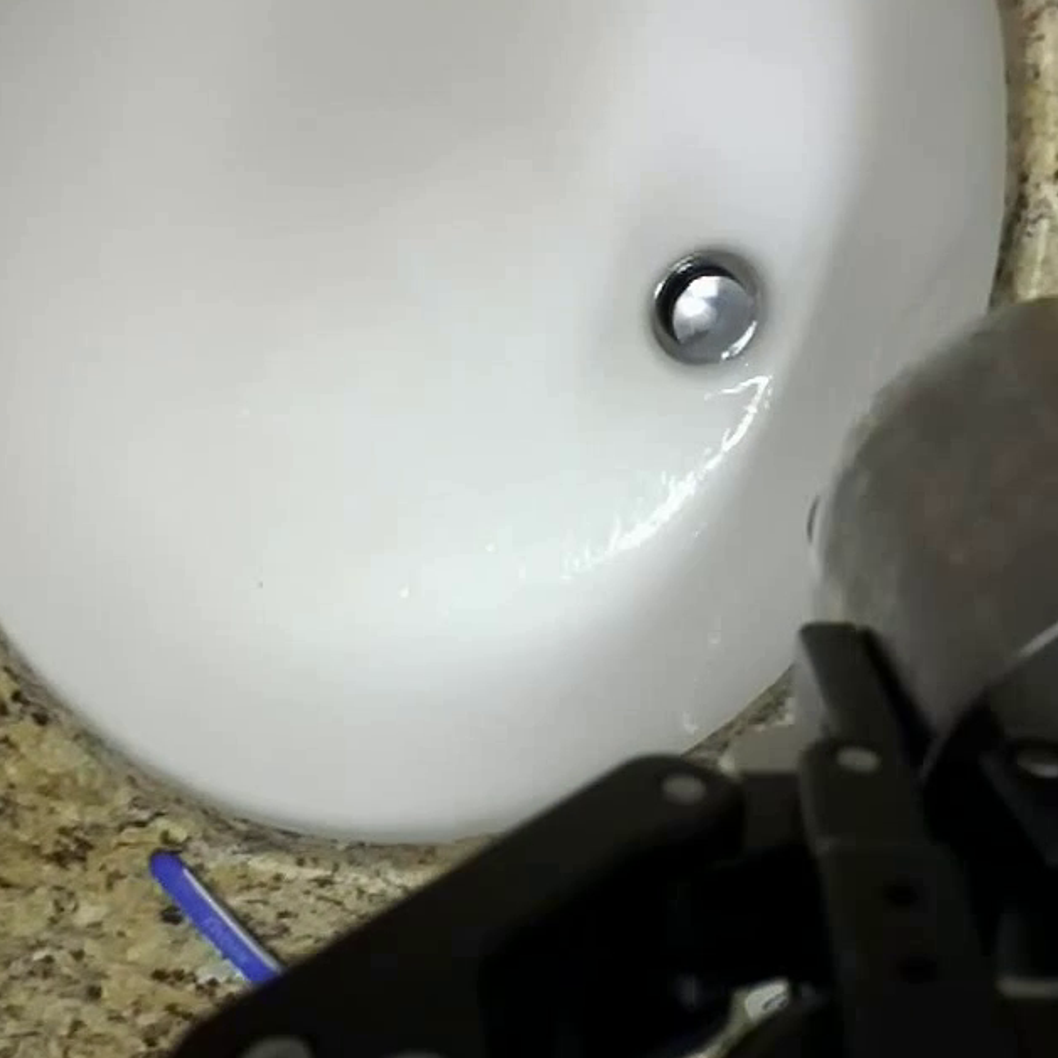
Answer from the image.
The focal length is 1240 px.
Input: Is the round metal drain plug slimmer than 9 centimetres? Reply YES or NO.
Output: YES.
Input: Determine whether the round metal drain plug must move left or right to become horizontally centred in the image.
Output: left
